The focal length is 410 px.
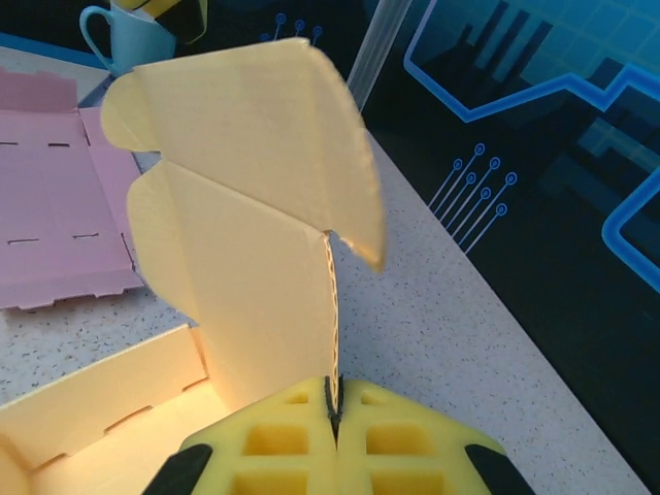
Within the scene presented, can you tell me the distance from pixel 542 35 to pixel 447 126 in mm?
176

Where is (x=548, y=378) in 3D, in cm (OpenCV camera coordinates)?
(24.8, 14.6, 45.9)

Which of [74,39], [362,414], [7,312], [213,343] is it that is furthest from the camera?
[74,39]

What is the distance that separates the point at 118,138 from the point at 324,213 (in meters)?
0.15

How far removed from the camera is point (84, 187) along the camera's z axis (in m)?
0.40

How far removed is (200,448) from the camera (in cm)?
6.2

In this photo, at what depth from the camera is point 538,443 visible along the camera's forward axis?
1.252 ft

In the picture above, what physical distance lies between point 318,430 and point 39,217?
0.39m

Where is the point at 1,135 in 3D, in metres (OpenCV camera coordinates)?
(-0.336, -0.118, 0.407)

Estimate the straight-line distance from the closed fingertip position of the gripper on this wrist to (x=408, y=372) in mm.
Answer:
312

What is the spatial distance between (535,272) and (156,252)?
0.46 m

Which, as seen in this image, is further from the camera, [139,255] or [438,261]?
[438,261]

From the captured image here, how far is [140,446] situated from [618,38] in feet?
1.91

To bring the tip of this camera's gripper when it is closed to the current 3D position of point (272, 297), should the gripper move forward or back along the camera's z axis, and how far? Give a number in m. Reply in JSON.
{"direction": "forward", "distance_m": 0.039}

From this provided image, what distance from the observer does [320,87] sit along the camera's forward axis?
2.90 inches

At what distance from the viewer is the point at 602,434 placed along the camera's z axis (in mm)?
425

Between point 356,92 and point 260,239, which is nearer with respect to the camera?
point 260,239

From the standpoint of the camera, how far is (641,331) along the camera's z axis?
1.337 ft

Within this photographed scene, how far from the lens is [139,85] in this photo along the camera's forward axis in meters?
0.17

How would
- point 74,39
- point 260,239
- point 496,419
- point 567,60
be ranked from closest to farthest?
point 260,239 < point 496,419 < point 567,60 < point 74,39

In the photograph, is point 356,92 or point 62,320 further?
point 356,92

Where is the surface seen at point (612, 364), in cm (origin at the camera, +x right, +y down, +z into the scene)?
(30.1, 12.1, 42.8)

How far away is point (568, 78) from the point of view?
48.1cm

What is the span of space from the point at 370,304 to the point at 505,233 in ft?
0.78

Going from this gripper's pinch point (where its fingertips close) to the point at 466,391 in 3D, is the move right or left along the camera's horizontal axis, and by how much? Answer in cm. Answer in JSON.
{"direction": "right", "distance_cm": 13.2}

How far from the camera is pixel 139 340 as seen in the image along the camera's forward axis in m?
0.30

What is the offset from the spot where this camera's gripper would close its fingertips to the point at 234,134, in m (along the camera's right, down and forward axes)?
(-0.028, -0.067, 0.017)
